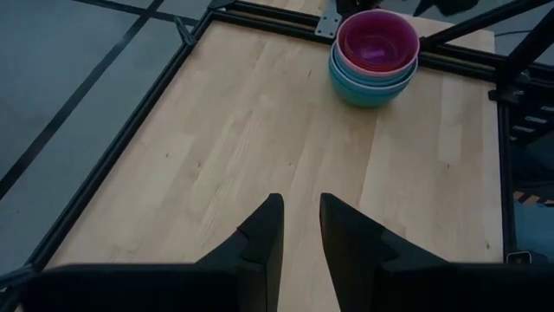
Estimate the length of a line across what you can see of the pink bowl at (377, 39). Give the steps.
Real size ≈ 14.8 cm
Opposite edges: (338, 42), (419, 42)
Size in the image = 419 − 338 = 81 px
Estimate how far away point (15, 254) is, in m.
1.164
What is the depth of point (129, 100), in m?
1.547
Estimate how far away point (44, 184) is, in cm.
131.4
